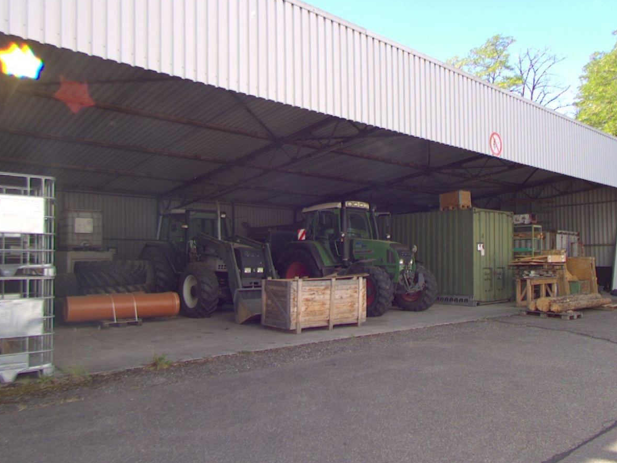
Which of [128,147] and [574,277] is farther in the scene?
[574,277]

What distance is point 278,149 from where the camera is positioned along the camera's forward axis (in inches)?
686

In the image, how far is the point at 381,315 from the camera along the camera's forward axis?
12.4 metres

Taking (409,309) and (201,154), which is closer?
(409,309)

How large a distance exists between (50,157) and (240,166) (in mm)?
6257

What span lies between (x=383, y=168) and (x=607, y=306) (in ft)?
31.4

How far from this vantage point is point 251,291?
11591 mm

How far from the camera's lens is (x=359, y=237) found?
1406 cm

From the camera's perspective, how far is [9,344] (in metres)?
7.94

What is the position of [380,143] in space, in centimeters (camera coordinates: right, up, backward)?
(241, 284, -1748)

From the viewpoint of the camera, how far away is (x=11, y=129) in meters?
13.7

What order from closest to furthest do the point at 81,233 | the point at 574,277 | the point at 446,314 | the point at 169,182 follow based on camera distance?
the point at 446,314 < the point at 81,233 < the point at 574,277 < the point at 169,182

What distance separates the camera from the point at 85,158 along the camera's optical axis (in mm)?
16807

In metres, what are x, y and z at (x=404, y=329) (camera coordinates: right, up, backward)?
(1.85, -1.84, -9.97)

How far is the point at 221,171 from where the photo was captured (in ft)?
64.2

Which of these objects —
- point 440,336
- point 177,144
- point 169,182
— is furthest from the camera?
point 169,182

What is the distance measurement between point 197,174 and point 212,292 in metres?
8.81

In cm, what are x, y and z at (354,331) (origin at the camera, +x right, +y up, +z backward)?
(85, -180, -963)

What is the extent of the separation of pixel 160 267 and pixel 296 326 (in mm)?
5630

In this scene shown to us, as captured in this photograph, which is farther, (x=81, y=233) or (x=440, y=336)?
(x=81, y=233)

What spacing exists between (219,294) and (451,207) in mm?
7837

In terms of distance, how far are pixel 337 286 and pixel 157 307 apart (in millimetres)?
4006

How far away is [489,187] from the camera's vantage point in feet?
87.5
